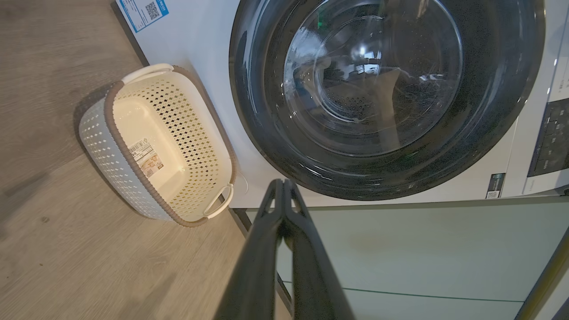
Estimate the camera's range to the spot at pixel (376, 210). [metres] around 0.524 metres
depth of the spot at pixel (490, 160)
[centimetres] around 38.1 centimetres
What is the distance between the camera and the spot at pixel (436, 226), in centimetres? around 49.5 centimetres
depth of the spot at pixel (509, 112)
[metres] around 0.311 metres
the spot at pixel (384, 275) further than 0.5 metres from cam yes
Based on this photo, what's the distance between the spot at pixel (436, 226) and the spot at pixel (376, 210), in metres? around 0.136 metres
